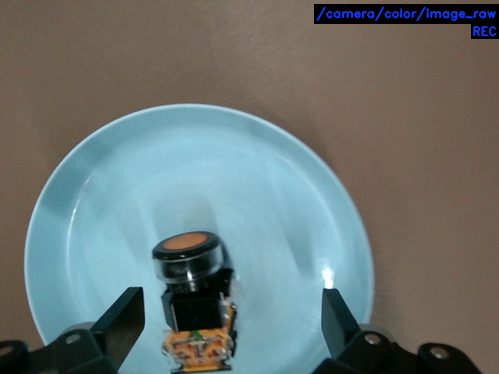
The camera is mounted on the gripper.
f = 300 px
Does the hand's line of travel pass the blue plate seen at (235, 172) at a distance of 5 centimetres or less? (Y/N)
N
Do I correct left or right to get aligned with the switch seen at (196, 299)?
left
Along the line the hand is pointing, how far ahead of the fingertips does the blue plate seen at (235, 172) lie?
0.6 centimetres
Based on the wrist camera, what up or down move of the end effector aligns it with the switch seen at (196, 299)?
1.0 centimetres up
